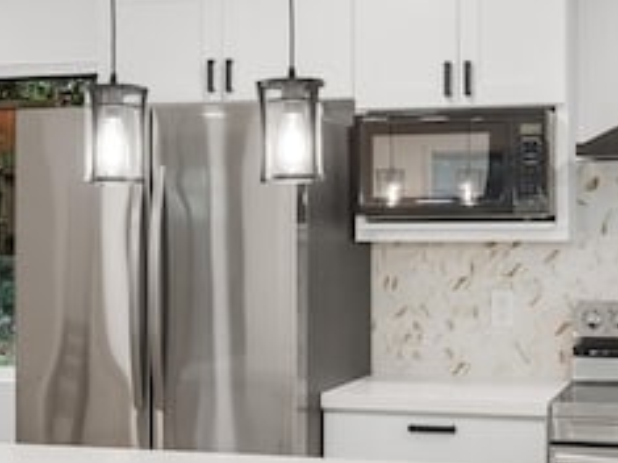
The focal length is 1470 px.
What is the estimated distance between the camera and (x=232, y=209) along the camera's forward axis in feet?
14.5

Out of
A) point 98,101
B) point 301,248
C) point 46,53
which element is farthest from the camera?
point 46,53

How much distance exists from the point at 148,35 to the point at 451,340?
1459 mm

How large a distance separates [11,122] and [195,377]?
5.49 feet

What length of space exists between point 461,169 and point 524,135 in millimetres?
221

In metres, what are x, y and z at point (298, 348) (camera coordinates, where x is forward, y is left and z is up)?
(4.36, 0.03, -0.35)

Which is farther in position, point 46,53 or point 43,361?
point 46,53

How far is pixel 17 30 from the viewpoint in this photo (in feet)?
18.0

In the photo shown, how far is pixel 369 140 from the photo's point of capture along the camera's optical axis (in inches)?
184

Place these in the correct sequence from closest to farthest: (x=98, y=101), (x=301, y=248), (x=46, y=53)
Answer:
1. (x=98, y=101)
2. (x=301, y=248)
3. (x=46, y=53)

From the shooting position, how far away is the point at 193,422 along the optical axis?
443 centimetres

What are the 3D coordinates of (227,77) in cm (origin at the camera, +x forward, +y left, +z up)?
(481, 27, 50)

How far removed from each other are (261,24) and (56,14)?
1020 mm

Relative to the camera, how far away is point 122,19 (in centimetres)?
493

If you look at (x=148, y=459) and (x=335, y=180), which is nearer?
(x=148, y=459)

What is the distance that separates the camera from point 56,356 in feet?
15.0

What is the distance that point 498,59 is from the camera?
465 centimetres

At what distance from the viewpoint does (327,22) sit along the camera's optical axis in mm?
4766

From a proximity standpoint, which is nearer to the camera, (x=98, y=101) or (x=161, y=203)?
(x=98, y=101)

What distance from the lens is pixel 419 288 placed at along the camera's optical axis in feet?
16.7

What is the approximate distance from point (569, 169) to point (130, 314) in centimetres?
146

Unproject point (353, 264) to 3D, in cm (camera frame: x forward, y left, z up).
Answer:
(492, -15, -11)

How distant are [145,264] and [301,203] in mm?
516
